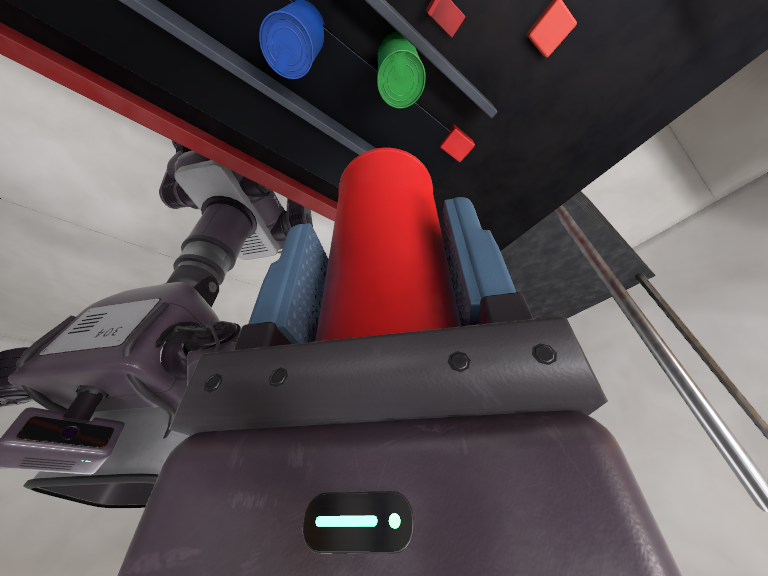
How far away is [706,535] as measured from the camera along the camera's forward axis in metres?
1.346

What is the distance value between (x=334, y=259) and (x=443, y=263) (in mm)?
44

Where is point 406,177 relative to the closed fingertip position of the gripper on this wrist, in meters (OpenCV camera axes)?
(0.011, -0.034, 0.006)

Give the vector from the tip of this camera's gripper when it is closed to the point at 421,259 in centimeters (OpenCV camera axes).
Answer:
(1.4, 1.0, -2.8)

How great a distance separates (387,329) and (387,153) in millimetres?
107

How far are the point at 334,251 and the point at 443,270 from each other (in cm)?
4.6

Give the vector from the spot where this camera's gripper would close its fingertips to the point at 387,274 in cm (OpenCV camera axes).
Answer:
(0.1, 1.6, -3.6)

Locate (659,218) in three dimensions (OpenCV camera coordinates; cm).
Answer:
(182.7, -46.1, 184.3)

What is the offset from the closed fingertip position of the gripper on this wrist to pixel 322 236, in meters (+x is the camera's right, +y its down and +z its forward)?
(-0.424, -0.335, 1.787)

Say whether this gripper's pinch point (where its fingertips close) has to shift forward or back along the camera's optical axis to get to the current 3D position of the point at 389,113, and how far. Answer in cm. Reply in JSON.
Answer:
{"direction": "forward", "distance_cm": 32.0}

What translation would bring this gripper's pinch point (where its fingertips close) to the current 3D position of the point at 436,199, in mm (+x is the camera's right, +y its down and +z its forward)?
(111, -167, 459)

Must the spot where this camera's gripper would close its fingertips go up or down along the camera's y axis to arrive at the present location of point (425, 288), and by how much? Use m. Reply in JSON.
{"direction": "down", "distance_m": 0.020}

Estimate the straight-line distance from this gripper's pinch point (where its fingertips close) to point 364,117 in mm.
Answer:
415

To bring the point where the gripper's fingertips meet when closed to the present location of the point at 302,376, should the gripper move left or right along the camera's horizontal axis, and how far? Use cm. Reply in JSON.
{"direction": "left", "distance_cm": 1.9}

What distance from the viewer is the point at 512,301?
0.074 m

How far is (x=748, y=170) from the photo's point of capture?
1.595m

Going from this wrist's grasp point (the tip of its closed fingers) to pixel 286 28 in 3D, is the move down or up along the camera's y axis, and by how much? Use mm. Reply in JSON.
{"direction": "up", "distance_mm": 258}

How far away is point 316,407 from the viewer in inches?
2.42

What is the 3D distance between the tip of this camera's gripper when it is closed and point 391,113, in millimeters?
414

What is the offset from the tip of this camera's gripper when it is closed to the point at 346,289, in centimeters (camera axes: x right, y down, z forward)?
(-1.3, 2.1, -3.5)
